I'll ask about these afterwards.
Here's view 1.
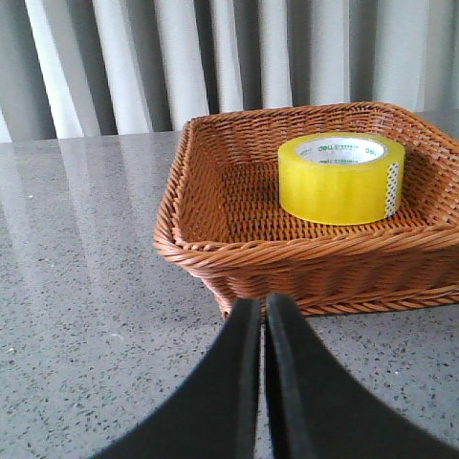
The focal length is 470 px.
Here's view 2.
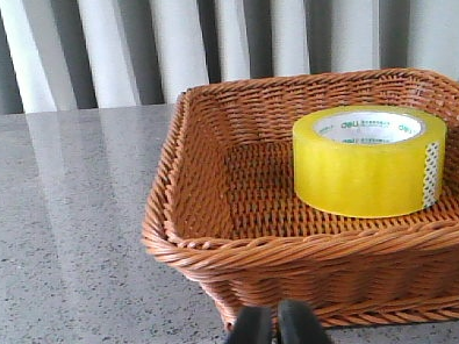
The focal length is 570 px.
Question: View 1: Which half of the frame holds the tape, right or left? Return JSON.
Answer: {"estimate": "right"}

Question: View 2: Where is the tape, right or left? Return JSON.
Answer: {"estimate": "right"}

